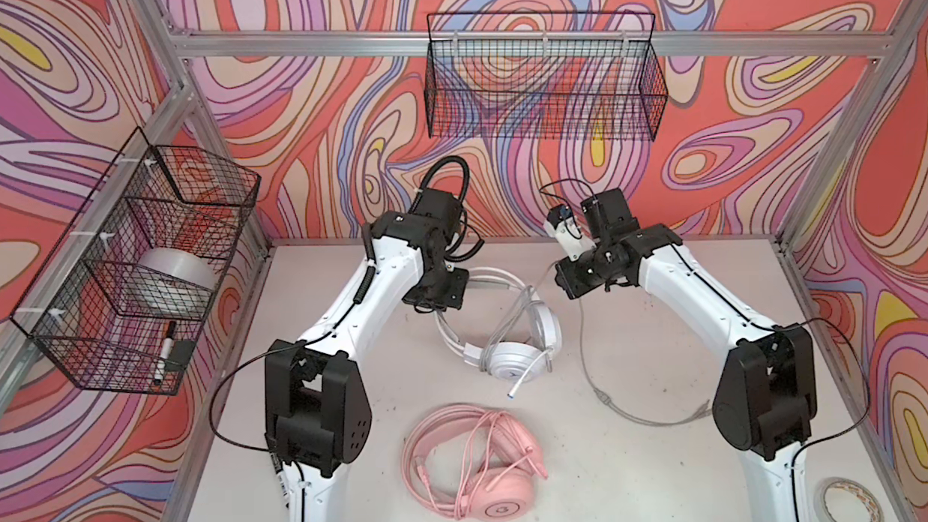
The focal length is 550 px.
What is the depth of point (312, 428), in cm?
55.2
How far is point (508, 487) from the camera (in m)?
0.782
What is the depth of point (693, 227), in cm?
128.7
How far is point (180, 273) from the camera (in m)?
0.743
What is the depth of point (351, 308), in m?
0.582
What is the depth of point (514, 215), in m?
1.245
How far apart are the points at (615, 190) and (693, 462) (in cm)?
46.6
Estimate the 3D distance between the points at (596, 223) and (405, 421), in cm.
46.6
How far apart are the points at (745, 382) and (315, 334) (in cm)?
44.2
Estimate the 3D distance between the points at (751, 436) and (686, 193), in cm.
74.0
